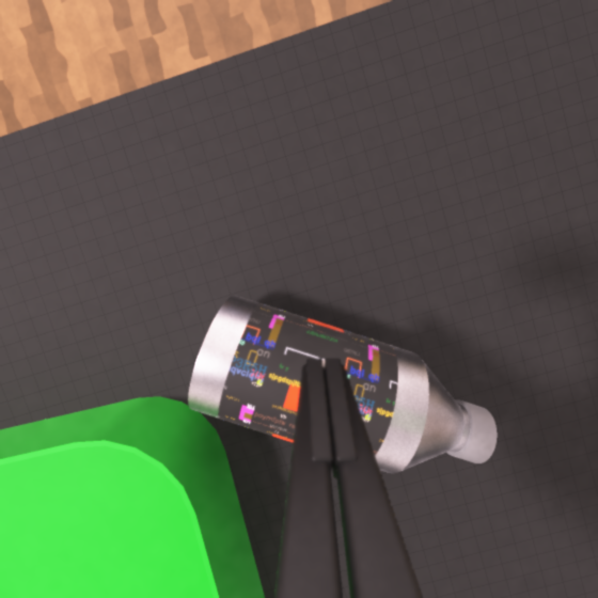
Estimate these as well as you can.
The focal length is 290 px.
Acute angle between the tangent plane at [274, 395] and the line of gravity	89°
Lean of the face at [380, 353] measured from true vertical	26°
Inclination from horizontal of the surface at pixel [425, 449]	34°
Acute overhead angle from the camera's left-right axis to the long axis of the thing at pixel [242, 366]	18°
